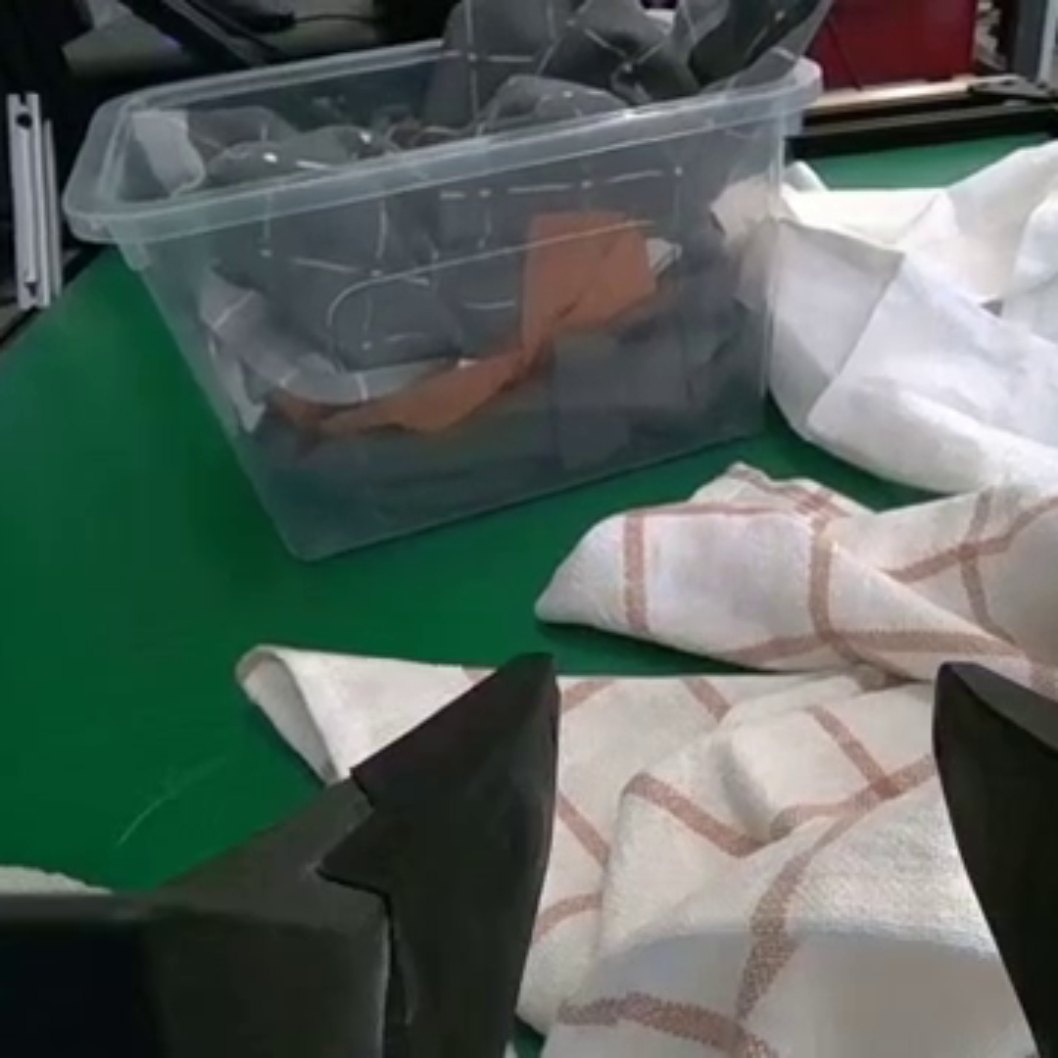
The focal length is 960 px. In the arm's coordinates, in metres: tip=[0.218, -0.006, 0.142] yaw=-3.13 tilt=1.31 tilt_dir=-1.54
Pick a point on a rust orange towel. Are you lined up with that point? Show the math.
Rust orange towel: pixel (565, 295)
Going straight down, the gripper lands: below the image
Offset right in the image ≈ -0.045 m
Offset up in the image ≈ 0.255 m
Image right, in the arm's axes = (cos(yaw), sin(yaw)) = (cos(-3.13), sin(-3.13)) = (-1.000, -0.012)
Image up, in the arm's axes = (-sin(yaw), cos(yaw)) = (0.012, -1.000)
Move = offset right * image right + offset up * image up = -0.045 * (-1.000, -0.012) + 0.255 * (0.012, -1.000) = (0.048, -0.254) m
Goal = tip + move = (0.218, -0.006) + (0.048, -0.254) = (0.266, -0.260) m
Length of the move = sqrt(0.048^2 + (-0.254)^2) = 0.258 m
Lined up (within 0.02 m)? 0.258 >= 0.02, so no
